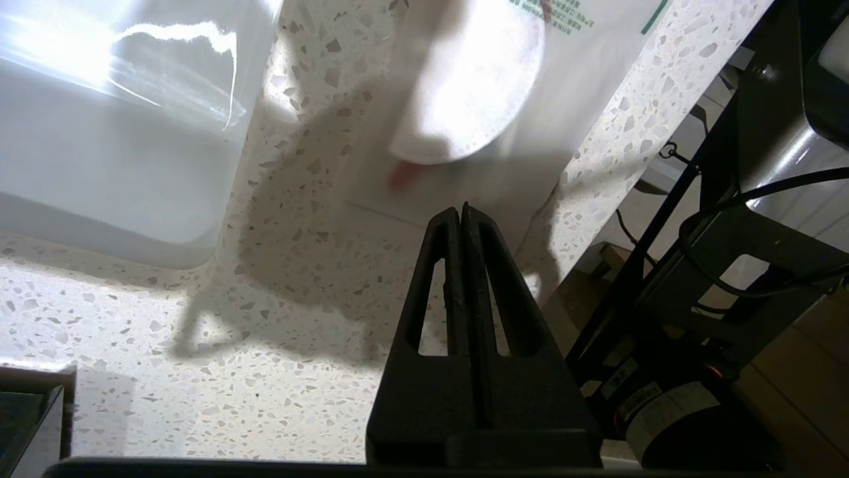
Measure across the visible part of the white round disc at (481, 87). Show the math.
Actual size ≈ 3.2 cm
Endpoints: (422, 64), (523, 104)
Size in the image = √((523 - 422)² + (104 - 64)²) = 109 px
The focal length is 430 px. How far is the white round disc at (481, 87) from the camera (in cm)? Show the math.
Distance = focal length · actual size / size in the image = 430 · 3.2 / 109 = 12.6 cm
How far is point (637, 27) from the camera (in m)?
0.124
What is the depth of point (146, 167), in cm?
16.1
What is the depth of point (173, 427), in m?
0.190
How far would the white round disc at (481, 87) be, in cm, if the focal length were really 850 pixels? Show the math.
Distance = focal length · actual size / size in the image = 850 · 3.2 / 109 = 25.0 cm
